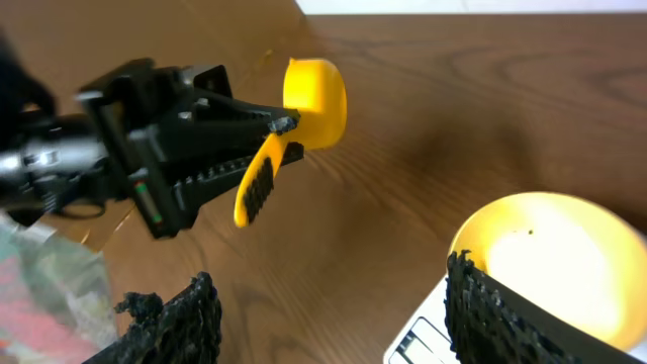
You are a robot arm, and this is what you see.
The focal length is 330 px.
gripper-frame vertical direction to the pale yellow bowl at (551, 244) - down
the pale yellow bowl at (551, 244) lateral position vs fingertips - 17.8 cm right
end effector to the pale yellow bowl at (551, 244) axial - 13.8 cm
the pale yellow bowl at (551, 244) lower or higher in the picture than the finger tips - higher
